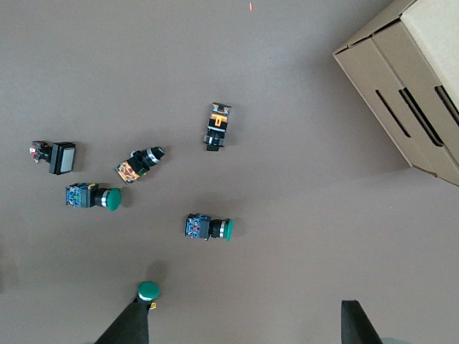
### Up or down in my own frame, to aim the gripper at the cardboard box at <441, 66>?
up

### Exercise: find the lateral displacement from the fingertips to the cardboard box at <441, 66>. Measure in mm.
right 172 mm

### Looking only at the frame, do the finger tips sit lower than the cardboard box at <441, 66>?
yes

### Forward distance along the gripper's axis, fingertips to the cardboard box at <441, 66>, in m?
0.152 m

